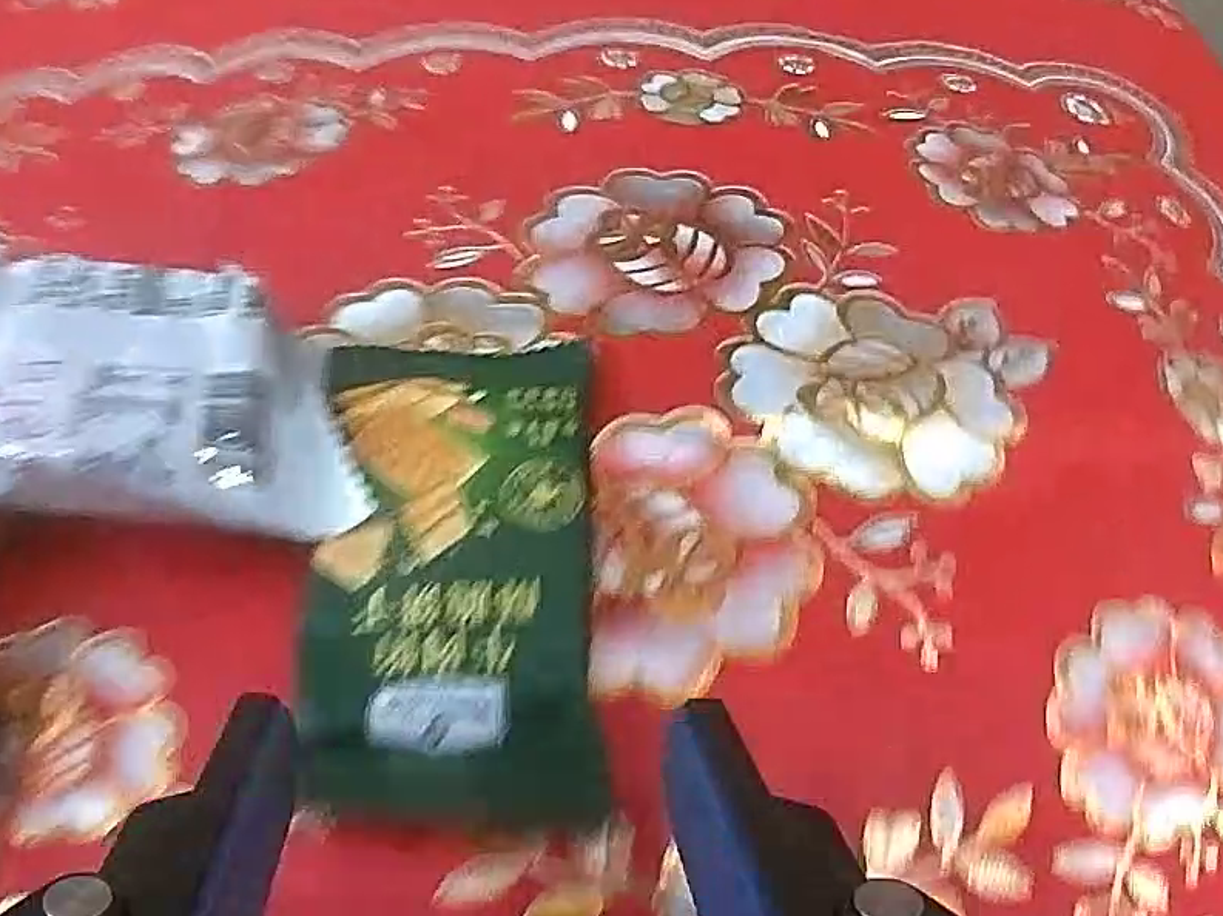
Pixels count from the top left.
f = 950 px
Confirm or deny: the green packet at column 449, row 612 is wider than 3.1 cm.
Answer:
Yep.
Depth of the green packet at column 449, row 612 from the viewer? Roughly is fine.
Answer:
Along the camera's viewing axis, the green packet at column 449, row 612 is 15 cm out.
